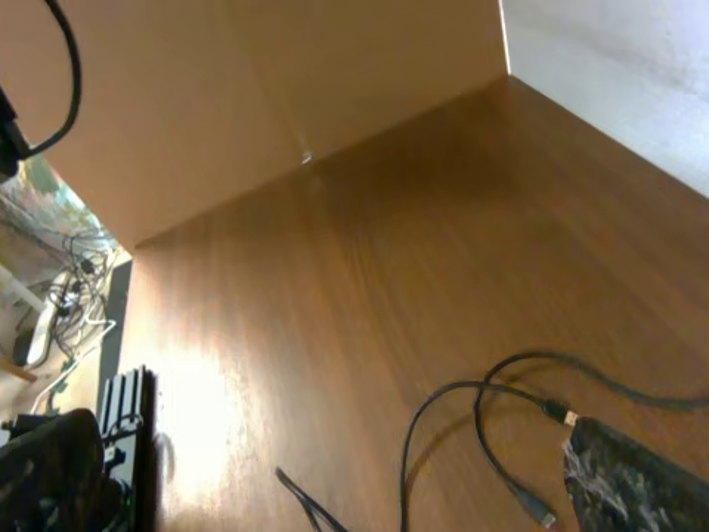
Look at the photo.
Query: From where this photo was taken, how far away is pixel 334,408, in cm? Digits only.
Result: 54
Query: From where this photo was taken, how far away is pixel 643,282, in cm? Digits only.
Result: 53
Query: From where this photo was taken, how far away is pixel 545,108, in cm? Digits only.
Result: 81
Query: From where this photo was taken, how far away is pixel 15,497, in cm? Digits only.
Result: 7
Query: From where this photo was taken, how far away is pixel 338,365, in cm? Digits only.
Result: 58
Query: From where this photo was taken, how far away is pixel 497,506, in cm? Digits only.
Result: 42
